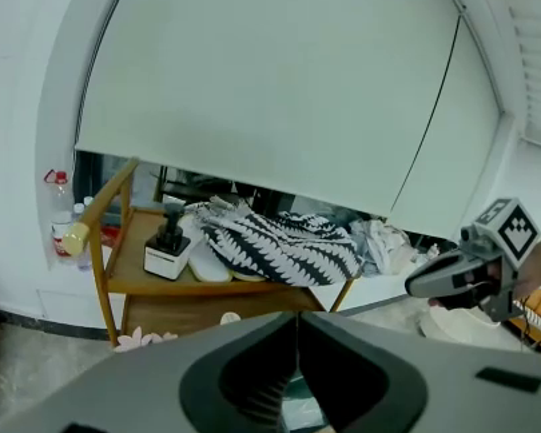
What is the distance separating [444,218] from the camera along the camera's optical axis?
181.5cm

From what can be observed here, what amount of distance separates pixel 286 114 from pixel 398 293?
5.800 ft

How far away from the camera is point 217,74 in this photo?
2.108 ft

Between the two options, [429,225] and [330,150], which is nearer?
[330,150]

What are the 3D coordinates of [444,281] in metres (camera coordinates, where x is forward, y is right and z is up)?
(0.205, 0.230, -0.089)

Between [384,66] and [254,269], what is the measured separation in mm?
1165

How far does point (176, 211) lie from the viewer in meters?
0.359

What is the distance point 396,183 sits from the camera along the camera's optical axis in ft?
4.035

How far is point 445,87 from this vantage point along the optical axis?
39.32 inches

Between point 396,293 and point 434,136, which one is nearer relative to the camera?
point 434,136

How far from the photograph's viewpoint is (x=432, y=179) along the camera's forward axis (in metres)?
1.390

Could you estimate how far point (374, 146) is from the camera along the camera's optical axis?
1022 mm

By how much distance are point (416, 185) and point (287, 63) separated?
4.289 ft

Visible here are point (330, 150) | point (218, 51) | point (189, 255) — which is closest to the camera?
point (189, 255)

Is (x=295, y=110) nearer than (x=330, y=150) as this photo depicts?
Yes

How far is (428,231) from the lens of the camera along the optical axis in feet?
5.780

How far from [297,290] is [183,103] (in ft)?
2.818

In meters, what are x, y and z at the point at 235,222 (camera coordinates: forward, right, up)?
(0.523, -0.090, -0.016)

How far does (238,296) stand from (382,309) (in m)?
1.434

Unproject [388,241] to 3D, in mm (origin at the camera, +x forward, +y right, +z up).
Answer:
(1256, 816, -177)

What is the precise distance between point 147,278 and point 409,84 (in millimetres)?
1500

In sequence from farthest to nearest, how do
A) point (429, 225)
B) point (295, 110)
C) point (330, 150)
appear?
point (429, 225), point (330, 150), point (295, 110)

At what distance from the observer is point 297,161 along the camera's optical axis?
0.913 metres
